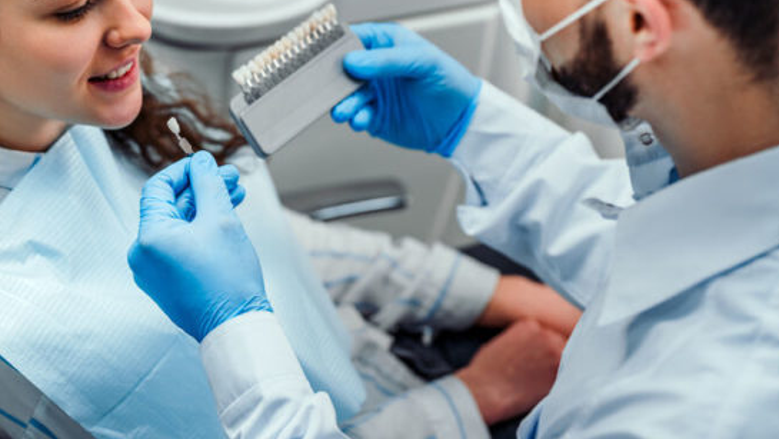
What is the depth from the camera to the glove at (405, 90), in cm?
185.0
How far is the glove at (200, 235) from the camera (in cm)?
178.0
